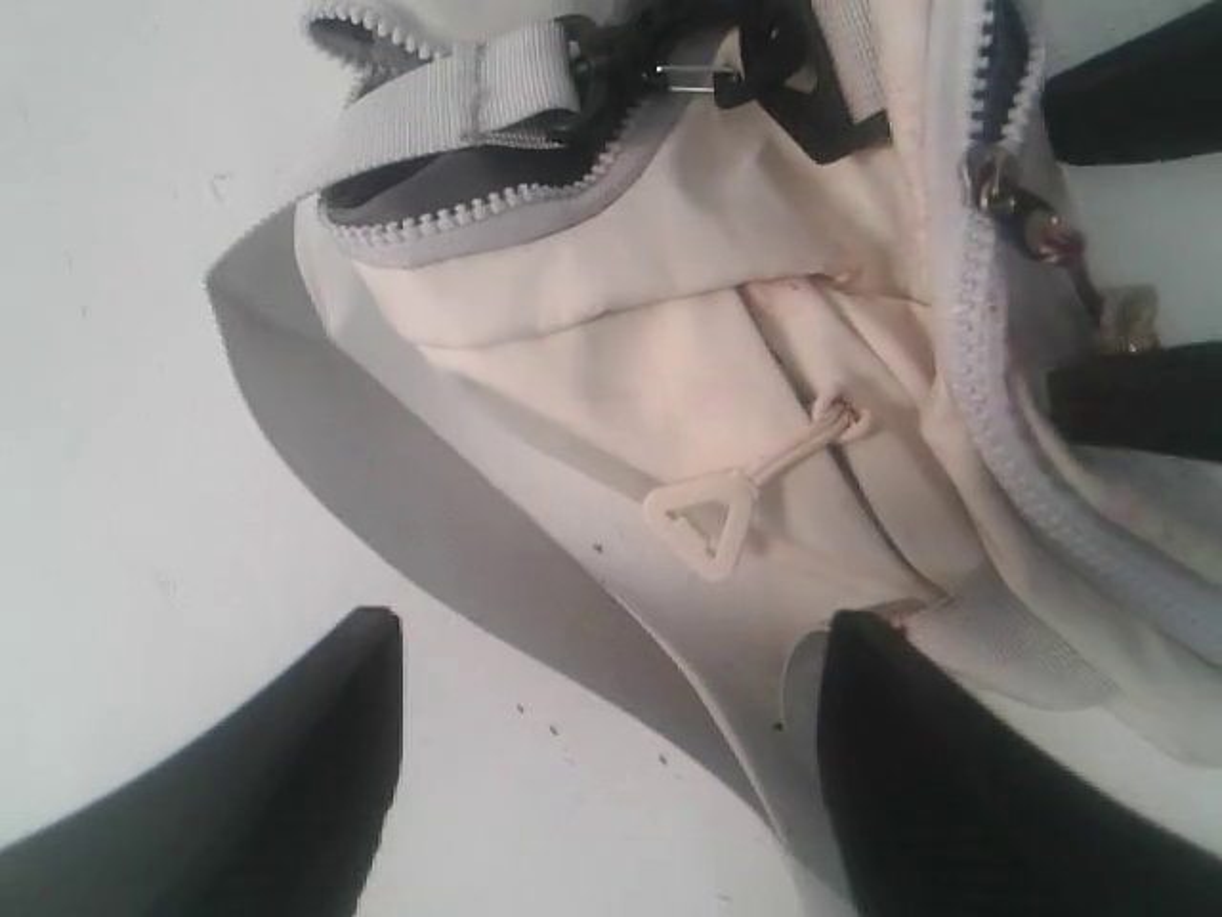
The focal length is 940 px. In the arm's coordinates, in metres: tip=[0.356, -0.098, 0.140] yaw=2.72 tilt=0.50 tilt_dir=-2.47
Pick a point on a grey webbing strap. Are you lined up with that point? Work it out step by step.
Grey webbing strap: pixel (421, 497)
Where the gripper would land: (486, 576)
Gap right in the image ≈ -0.017 m
Gap up in the image ≈ 0.021 m
Image right, in the arm's axes = (cos(yaw), sin(yaw)) = (cos(2.72), sin(2.72)) = (-0.912, 0.409)
Image up, in the arm's axes = (-sin(yaw), cos(yaw)) = (-0.409, -0.912)
Move = gap right × image right + gap up × image up = -0.017 × (-0.912, 0.409) + 0.021 × (-0.409, -0.912) = (0.007, -0.026) m
Target = tip + move = (0.356, -0.098) + (0.007, -0.026) = (0.363, -0.124) m
Distance to move = √(0.007² + (-0.026)²) = 0.027 m
Lined up (within 0.02 m)? 0.027 ≥ 0.02, so no
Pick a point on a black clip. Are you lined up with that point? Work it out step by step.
Black clip: pixel (764, 77)
Where the gripper would land: (486, 576)
Gap right in the image ≈ 0.045 m
Gap up in the image ≈ 0.107 m
Image right, in the arm's axes = (cos(yaw), sin(yaw)) = (cos(2.72), sin(2.72)) = (-0.912, 0.409)
Image up, in the arm's axes = (-sin(yaw), cos(yaw)) = (-0.409, -0.912)
Move = gap right × image right + gap up × image up = 0.045 × (-0.912, 0.409) + 0.107 × (-0.409, -0.912) = (-0.085, -0.079) m
Target = tip + move = (0.356, -0.098) + (-0.085, -0.079) = (0.271, -0.177) m
Distance to move = √((-0.085)² + (-0.079)²) = 0.116 m
Lined up (within 0.02 m)? 0.116 ≥ 0.02, so no
